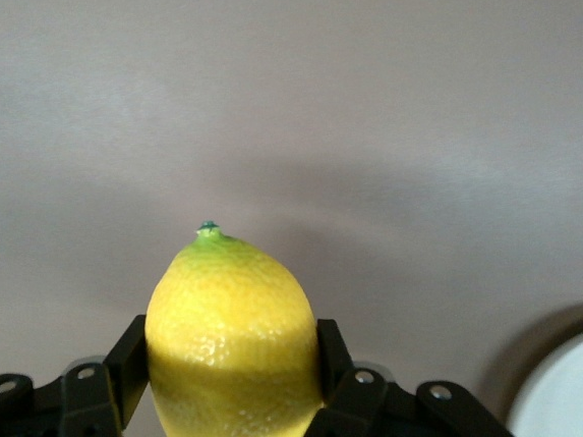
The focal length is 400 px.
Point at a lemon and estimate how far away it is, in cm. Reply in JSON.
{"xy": [231, 325], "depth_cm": 11.7}
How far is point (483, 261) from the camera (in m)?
0.280
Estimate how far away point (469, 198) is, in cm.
27.3
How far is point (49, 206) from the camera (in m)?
0.261
